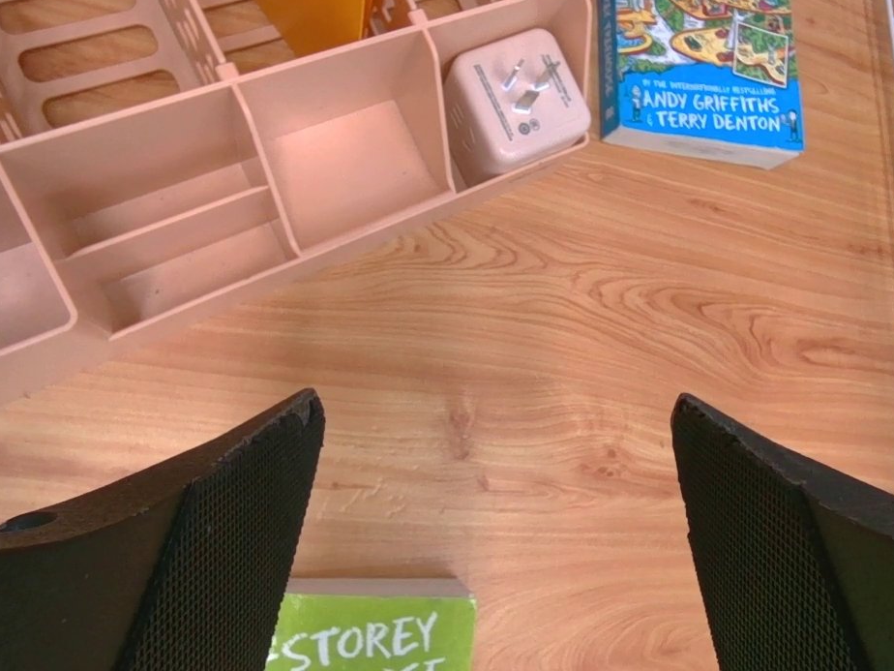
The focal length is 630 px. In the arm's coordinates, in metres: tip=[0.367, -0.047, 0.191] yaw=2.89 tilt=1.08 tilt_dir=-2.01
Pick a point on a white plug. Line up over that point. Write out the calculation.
White plug: pixel (517, 107)
Where the gripper would land: (380, 423)
Error right in the picture ~ 0.048 m
Error up in the picture ~ 0.148 m
Picture right, in the arm's axes = (cos(yaw), sin(yaw)) = (cos(2.89), sin(2.89)) = (-0.969, 0.249)
Picture up, in the arm's axes = (-sin(yaw), cos(yaw)) = (-0.249, -0.969)
Move = error right * picture right + error up * picture up = 0.048 * (-0.969, 0.249) + 0.148 * (-0.249, -0.969) = (-0.083, -0.131) m
New position = tip + move = (0.367, -0.047) + (-0.083, -0.131) = (0.284, -0.178) m
Distance to move = sqrt((-0.083)**2 + (-0.131)**2) = 0.155 m
Lined up before moving (within 0.02 m)? 0.155 >= 0.02, so no
